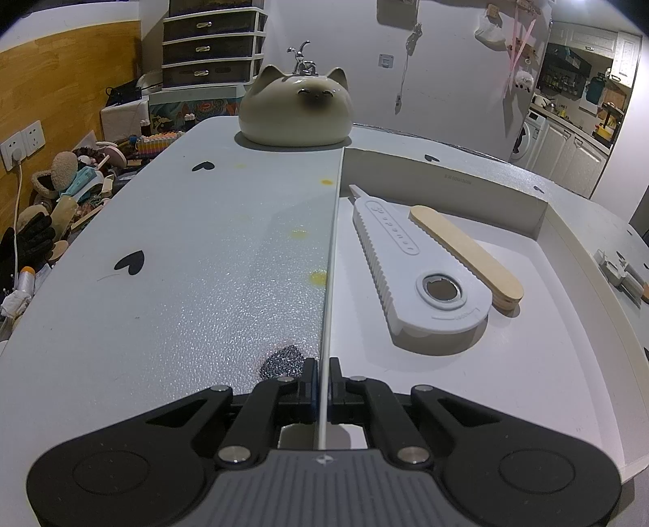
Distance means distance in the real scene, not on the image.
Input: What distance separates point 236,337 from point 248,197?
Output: 17.1 cm
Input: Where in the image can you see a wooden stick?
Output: 467,251
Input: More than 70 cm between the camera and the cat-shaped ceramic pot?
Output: no
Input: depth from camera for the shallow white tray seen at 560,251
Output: 27.4 cm
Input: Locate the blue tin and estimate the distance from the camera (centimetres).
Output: I don't see the blue tin anywhere in the frame.
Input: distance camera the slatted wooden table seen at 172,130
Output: This image doesn't seem to have a slatted wooden table in it.
